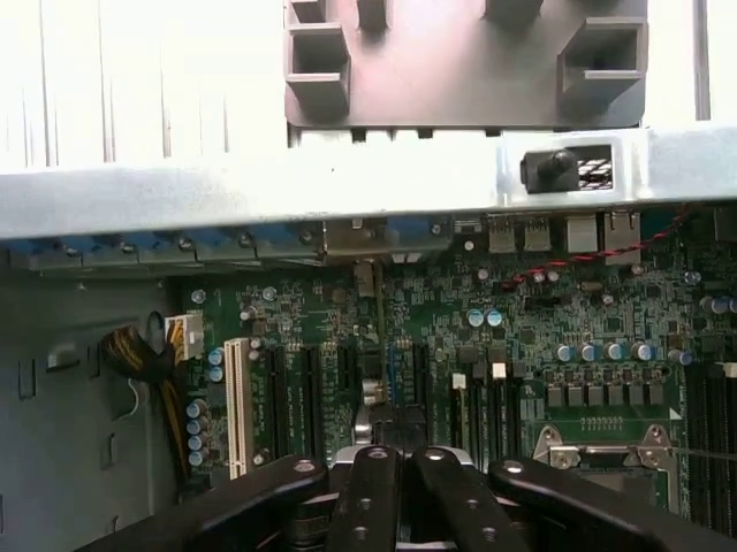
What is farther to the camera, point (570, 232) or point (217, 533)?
point (570, 232)

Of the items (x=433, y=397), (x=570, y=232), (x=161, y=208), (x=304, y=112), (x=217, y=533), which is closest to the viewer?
(x=217, y=533)

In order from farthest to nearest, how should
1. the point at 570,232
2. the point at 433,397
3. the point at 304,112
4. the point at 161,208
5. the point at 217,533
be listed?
the point at 304,112 → the point at 433,397 → the point at 570,232 → the point at 161,208 → the point at 217,533

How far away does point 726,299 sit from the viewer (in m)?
0.232

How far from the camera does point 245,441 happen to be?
0.247 metres

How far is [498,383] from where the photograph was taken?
0.772ft

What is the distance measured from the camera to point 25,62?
28.4 centimetres

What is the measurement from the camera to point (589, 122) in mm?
259

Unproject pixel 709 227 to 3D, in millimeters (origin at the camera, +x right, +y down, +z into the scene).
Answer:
(175, -28, 229)

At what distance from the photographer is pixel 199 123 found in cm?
28.1

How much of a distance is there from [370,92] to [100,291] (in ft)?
0.594

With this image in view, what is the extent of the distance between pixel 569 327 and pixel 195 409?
21.1 cm

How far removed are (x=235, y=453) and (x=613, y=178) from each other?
225mm

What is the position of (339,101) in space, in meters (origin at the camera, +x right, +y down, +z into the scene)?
(-0.016, -0.102, 0.255)

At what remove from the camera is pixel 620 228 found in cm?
21.4

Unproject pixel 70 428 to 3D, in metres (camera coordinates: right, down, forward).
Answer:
(-0.120, 0.060, 0.182)

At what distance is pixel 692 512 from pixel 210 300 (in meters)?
0.286

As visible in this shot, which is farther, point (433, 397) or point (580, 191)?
point (433, 397)

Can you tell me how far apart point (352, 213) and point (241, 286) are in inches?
6.74

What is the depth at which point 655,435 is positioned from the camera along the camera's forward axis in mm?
240

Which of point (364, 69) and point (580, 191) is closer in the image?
point (580, 191)

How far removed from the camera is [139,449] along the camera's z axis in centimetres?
22.7

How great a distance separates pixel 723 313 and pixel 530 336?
102 mm
